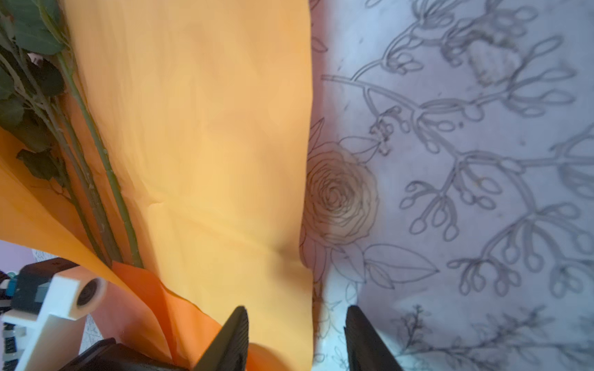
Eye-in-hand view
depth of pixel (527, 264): 2.6 inches
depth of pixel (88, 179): 10.4 inches
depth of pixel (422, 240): 3.2 inches
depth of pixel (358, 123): 3.5 inches
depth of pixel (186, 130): 5.1 inches
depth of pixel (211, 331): 6.2 inches
